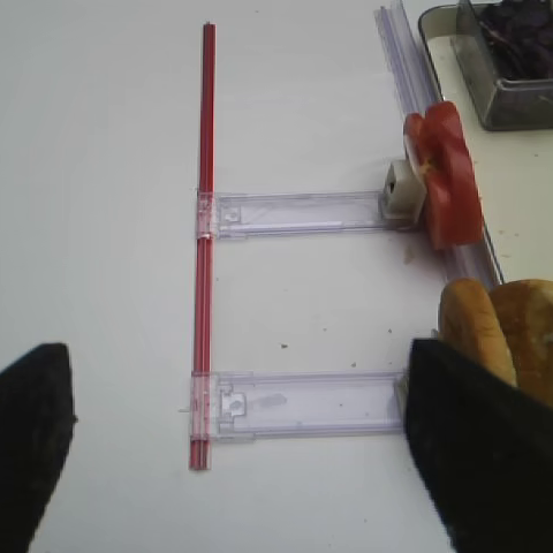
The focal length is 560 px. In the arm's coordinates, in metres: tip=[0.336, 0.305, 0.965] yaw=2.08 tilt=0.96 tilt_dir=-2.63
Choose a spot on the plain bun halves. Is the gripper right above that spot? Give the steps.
Plain bun halves: at (529, 347)
Going straight down, the gripper lands at: (240, 526)
Offset right in the image: about 0.142 m
Offset up in the image: about 0.067 m
Image right, in the arm's axes = (cos(yaw), sin(yaw)) = (cos(2.08), sin(2.08)) = (-0.487, 0.873)
Image up, in the arm's axes = (-sin(yaw), cos(yaw)) = (-0.873, -0.487)
Move = offset right * image right + offset up * image up = 0.142 * (-0.487, 0.873) + 0.067 * (-0.873, -0.487) = (-0.128, 0.091) m
Target = tip + move = (0.336, 0.305) + (-0.128, 0.091) = (0.208, 0.396) m
Distance to move = sqrt((-0.128)^2 + 0.091^2) = 0.157 m
Lined up (within 0.02 m)? 0.157 >= 0.02, so no
